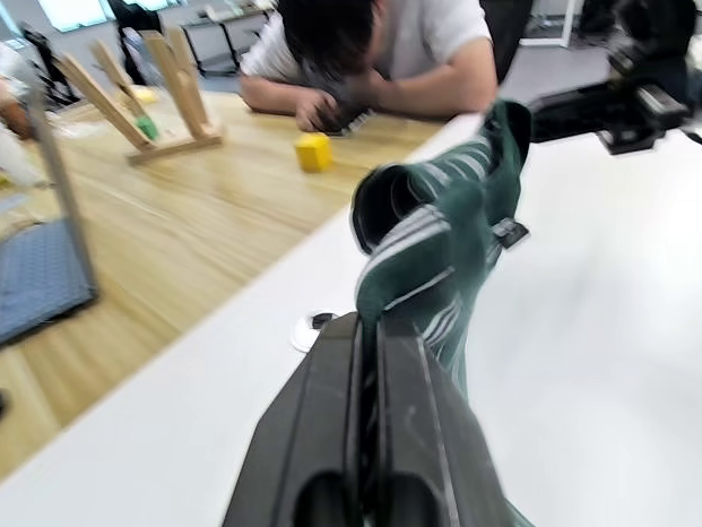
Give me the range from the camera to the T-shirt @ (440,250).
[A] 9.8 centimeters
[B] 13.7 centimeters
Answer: A
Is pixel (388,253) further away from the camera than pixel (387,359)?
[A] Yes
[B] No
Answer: A
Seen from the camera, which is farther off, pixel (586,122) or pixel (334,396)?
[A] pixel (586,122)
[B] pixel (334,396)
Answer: A
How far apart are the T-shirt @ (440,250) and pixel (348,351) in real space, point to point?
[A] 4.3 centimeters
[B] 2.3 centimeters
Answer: A
